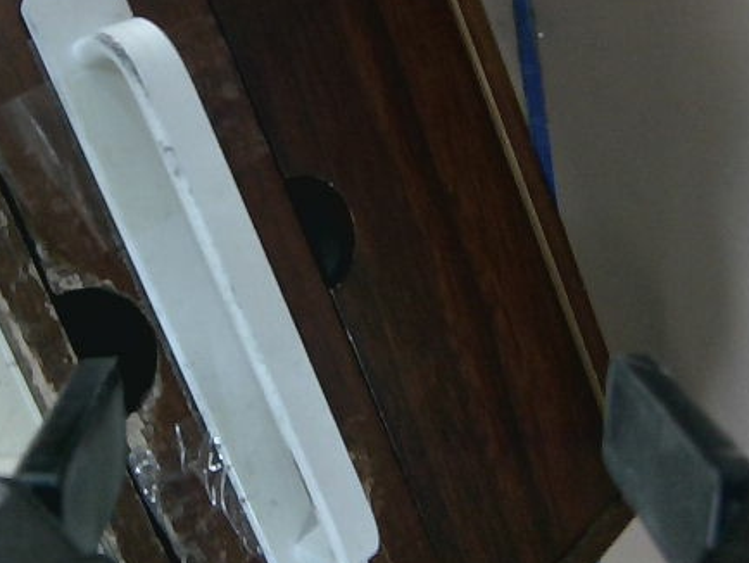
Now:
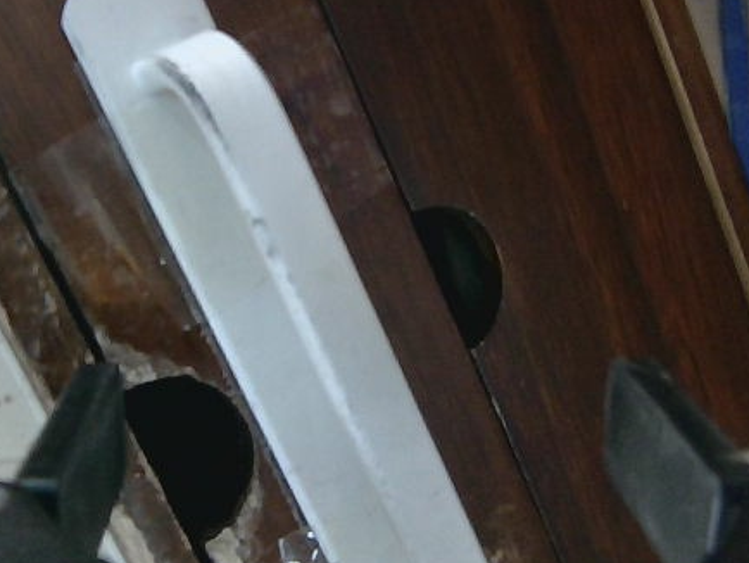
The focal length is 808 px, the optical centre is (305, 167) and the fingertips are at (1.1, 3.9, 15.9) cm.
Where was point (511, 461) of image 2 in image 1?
[361, 381]
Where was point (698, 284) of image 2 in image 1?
[509, 256]
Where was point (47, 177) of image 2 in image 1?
[4, 123]
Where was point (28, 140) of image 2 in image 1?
out of view
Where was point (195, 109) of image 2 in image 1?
[124, 67]
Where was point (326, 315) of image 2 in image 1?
[223, 234]
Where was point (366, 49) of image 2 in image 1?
[251, 51]
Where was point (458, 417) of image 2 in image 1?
[319, 341]
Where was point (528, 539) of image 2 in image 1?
[375, 446]
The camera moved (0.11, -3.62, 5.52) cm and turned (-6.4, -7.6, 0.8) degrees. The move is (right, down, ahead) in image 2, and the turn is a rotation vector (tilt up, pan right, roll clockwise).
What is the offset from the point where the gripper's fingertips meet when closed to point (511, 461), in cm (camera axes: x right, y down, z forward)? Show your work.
In image 1: (361, 381)
Lens distortion: small
Without the rotation = (361, 381) rotated by (6.4, 7.6, -0.8) degrees = (470, 288)
Disparity in y = 288 - 461 = -173 px
Pixels from centre = 288 - 167 = 121 px
Depth = (focal length × move down - pixels from centre × move ahead) / disparity = (808 × (-3.62) - 121 × 5.52) / (-173) = (-2924.96 - 667.92) / (-173) = -3592.88 / (-173) = 20.8 cm
Right of the camera = (x - centre x) × depth / focal length = (511 - 305) × 20.8 / 808 = 5.3 cm
Down from the camera = (y - centre y) × depth / focal length = (461 - 167) × 20.8 / 808 = 7.6 cm
Offset = (right, down, depth) - fingertips = (5.3, 7.6, 20.8) - (1.1, 3.9, 15.9) = (4.2, 3.7, 4.9) cm
Between the fingers? no
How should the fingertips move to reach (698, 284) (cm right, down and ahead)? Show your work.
In image 1: (509, 256)
Lens distortion: small
Without the rotation = (509, 256) rotated by (6.4, 7.6, -0.8) degrees = (627, 163)
Disparity in y = 163 - 284 = -121 px
Pixels from centre = 163 - 167 = -4 px
Depth = (focal length × move down - pixels from centre × move ahead) / disparity = (808 × (-3.62) - (-4) × 5.52) / (-121) = (-2924.96 - (-22.08)) / (-121) = -2902.88 / (-121) = 24.0 cm
Right of the camera = (x - centre x) × depth / focal length = (698 - 305) × 24.0 / 808 = 11.7 cm
Down from the camera = (y - centre y) × depth / focal length = (284 - 167) × 24.0 / 808 = 3.5 cm
Offset = (right, down, depth) - fingertips = (11.7, 3.5, 24.0) - (1.1, 3.9, 15.9) = (10.6, -0.4, 8.1) cm
Between the fingers? no
